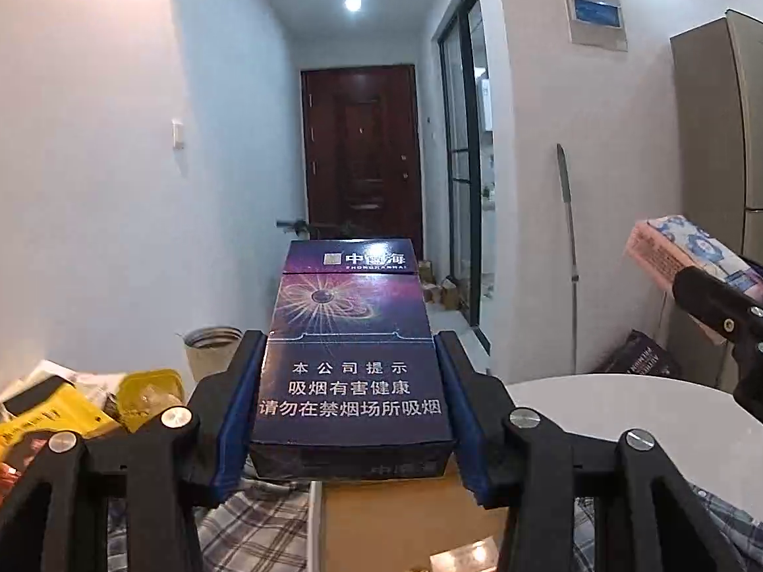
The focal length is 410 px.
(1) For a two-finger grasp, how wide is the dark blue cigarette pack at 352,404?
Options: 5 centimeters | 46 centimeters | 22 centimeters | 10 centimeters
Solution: 5 centimeters
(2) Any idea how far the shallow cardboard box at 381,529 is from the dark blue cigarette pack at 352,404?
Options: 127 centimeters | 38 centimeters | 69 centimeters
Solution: 38 centimeters
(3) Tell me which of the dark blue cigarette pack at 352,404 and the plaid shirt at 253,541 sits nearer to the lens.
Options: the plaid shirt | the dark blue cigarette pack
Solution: the dark blue cigarette pack
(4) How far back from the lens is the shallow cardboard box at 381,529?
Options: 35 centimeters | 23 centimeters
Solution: 35 centimeters
